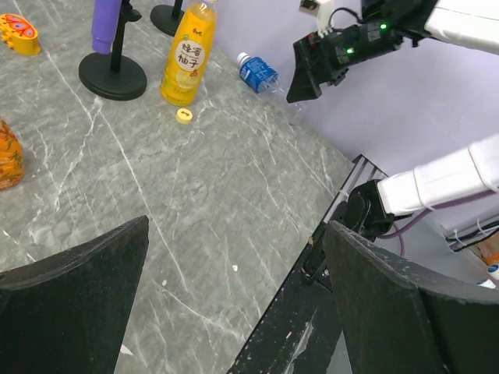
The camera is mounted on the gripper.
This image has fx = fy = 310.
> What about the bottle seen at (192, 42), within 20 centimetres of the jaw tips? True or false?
False.
